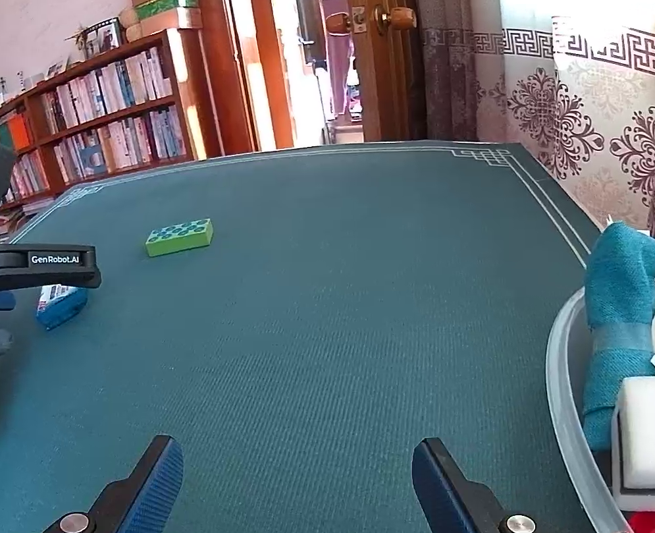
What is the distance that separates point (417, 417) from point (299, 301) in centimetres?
11.7

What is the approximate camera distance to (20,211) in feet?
5.60

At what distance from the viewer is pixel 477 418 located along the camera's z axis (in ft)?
0.57

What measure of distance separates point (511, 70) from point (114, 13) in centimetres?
155.3

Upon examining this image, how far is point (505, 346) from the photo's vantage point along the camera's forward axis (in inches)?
8.38

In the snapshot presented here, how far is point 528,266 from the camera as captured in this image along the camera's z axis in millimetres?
279

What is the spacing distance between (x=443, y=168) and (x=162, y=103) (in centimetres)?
127.5

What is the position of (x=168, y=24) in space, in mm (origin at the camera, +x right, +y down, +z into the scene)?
(-541, -908, 1210)

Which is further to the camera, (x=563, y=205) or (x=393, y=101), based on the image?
(x=393, y=101)

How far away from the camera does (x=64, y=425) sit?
0.19 metres

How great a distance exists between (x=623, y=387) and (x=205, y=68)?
1.68 m

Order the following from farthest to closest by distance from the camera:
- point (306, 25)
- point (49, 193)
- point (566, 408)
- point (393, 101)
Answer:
point (306, 25) > point (49, 193) > point (393, 101) > point (566, 408)

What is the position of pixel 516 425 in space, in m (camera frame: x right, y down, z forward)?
(0.092, 0.071, 0.168)

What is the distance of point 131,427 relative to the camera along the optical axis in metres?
0.19

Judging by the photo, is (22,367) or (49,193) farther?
(49,193)

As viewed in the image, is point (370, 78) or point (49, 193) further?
point (49, 193)

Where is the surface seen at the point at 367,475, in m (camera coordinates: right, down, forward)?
(0.018, 0.088, 0.156)

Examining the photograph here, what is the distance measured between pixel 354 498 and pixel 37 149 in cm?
202.6

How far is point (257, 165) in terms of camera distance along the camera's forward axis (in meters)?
0.55

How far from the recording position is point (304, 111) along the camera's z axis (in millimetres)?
2962

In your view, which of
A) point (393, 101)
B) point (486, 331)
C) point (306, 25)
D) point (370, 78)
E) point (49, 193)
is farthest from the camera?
point (306, 25)

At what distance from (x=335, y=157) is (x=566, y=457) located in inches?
18.83

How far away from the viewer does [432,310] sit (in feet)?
0.81
